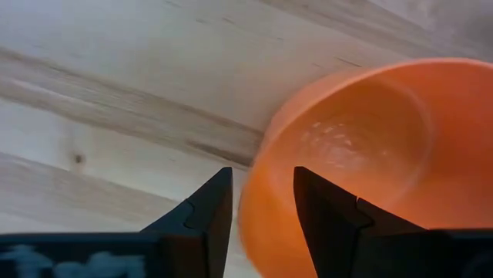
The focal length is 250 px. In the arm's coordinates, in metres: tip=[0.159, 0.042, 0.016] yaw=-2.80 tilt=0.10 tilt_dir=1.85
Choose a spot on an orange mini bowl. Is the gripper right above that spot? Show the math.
Orange mini bowl: pixel (386, 127)
Going straight down, the gripper lands at: (265, 152)
Gap right in the image ≈ 0.063 m
Gap up in the image ≈ 0.011 m
Image right, in the arm's axes = (cos(yaw), sin(yaw)) = (cos(-2.80), sin(-2.80)) = (-0.942, -0.335)
Image up, in the arm's axes = (-sin(yaw), cos(yaw)) = (0.335, -0.942)
Move = gap right × image right + gap up × image up = 0.063 × (-0.942, -0.335) + 0.011 × (0.335, -0.942) = (-0.056, -0.031) m
New position = tip + move = (0.159, 0.042) + (-0.056, -0.031) = (0.103, 0.011) m
Length of the move = √((-0.056)² + (-0.031)²) = 0.064 m
Lined up (within 0.02 m)? 0.064 ≥ 0.02, so no
